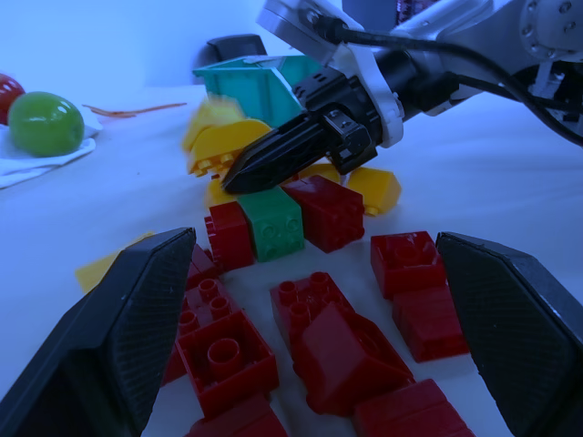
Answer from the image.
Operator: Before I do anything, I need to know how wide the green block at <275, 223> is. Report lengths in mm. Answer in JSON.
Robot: {"value_mm": 30}
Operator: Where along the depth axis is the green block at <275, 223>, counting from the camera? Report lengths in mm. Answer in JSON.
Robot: {"value_mm": 204}
